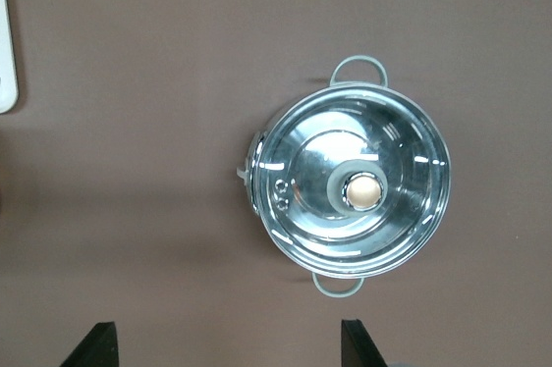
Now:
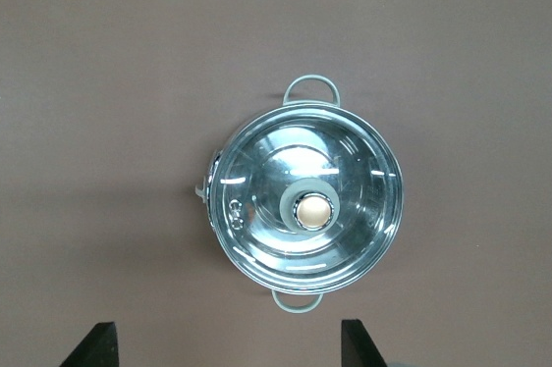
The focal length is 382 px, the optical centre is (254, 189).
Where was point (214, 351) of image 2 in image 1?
[247, 338]
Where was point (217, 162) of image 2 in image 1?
[261, 143]
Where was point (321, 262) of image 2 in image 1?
[363, 247]
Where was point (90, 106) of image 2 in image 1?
[130, 88]
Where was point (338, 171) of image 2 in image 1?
[378, 157]
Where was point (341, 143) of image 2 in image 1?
[383, 129]
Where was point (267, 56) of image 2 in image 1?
[309, 40]
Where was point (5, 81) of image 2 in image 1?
[47, 63]
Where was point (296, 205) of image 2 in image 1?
[345, 186]
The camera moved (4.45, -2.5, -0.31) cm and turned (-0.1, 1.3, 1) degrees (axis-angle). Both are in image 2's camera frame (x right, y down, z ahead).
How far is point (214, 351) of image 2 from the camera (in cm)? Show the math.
In image 1: (247, 338)
Lens distortion: small
Without the rotation = (247, 338) rotated by (0.1, -1.3, -1) degrees = (241, 337)
Shift in x = 241 - 214 = 27 px
Pixels from centre = 241 - 254 = -13 px
Depth = (focal length * move right - pixels from centre * move ahead) / shift = (382 * 4.45 - (-13) * (-0.31)) / 27 = (1699.9 - 4.03) / 27 = 1695.87 / 27 = 62.8 cm
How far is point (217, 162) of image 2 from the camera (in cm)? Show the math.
In image 1: (261, 143)
Lens distortion: small
Without the rotation = (261, 143) rotated by (0.1, -1.3, -1) degrees = (252, 142)
Shift in x = 252 - 217 = 35 px
Pixels from centre = 252 - 254 = -2 px
Depth = (focal length * move right - pixels from centre * move ahead) / shift = (382 * 4.45 - (-2) * (-0.31)) / 35 = (1699.9 - 0.62) / 35 = 1699.28 / 35 = 48.6 cm
